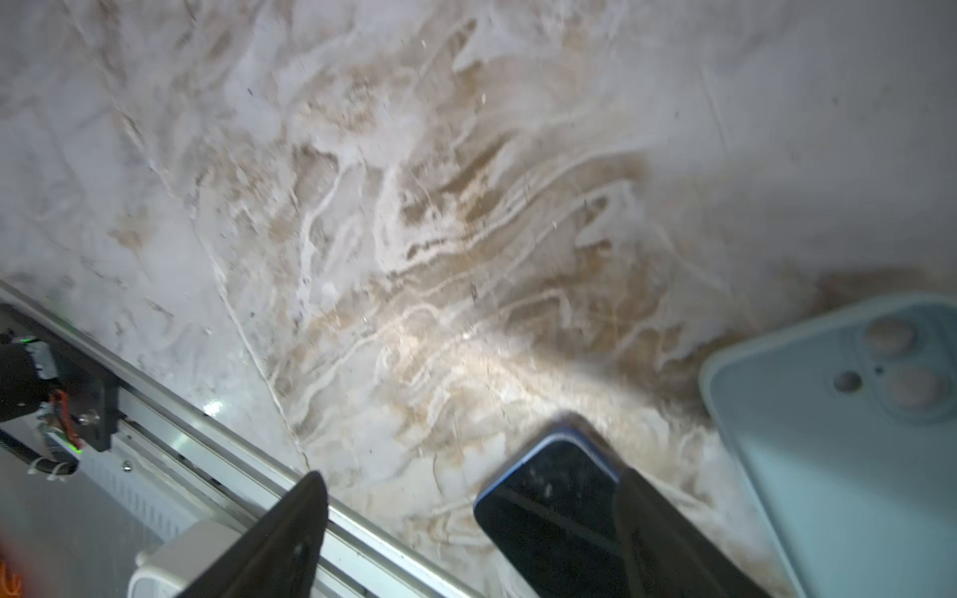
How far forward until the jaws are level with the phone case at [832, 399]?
About 1.1 inches
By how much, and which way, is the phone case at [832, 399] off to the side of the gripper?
Right 5.2 inches
